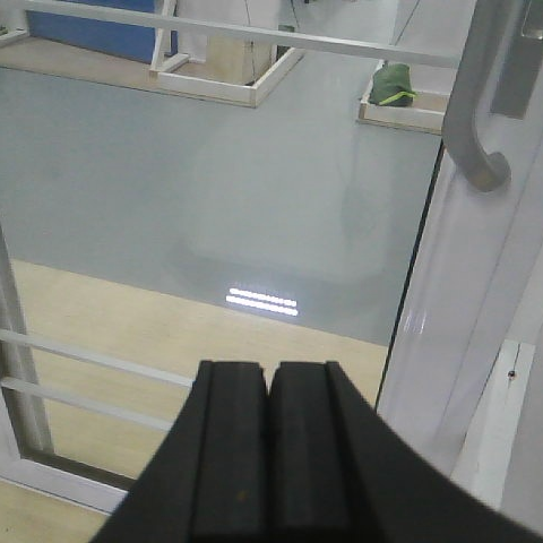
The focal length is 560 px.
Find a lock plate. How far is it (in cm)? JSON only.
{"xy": [524, 58], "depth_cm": 44.0}
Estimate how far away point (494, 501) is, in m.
0.59
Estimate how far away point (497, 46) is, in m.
0.40
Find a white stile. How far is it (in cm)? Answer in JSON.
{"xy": [439, 307], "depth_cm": 58.6}
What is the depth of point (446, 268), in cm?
56.0
